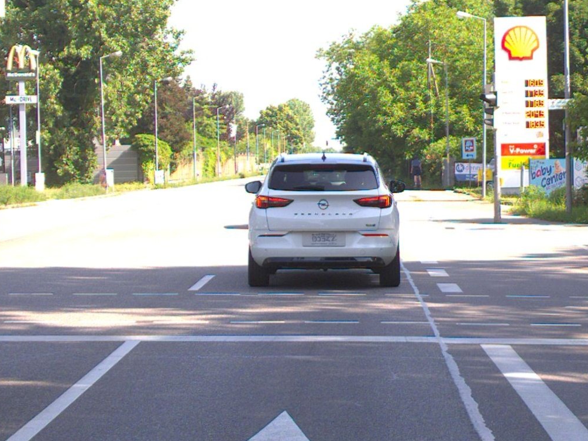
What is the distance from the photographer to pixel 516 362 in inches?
602

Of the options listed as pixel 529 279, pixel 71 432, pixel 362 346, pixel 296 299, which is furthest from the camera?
pixel 529 279

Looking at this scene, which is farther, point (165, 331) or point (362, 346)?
point (165, 331)

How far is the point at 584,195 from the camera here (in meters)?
55.2

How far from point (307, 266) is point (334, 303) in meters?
2.60

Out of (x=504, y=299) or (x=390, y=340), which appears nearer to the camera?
(x=390, y=340)

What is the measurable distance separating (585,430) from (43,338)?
21.8 feet

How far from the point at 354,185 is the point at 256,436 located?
473 inches

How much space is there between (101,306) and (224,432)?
9472 millimetres

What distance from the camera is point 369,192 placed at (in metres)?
23.1

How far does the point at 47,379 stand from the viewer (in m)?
13.8

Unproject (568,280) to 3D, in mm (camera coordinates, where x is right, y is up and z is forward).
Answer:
(3470, -755, 25270)

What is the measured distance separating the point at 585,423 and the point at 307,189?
11.4 meters

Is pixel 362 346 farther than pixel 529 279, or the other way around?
pixel 529 279

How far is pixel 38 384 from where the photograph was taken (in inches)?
533

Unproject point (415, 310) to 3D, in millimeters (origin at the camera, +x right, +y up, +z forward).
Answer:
(1213, -900, 20103)

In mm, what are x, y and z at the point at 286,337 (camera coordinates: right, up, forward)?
(-61, -993, 17151)

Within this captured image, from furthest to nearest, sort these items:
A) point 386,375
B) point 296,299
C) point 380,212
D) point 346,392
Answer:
point 380,212 → point 296,299 → point 386,375 → point 346,392

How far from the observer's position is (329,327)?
18228 mm

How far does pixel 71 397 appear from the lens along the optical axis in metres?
12.8

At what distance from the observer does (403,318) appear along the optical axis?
19.2 metres

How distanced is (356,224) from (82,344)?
7.11 metres

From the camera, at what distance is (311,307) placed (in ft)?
67.3
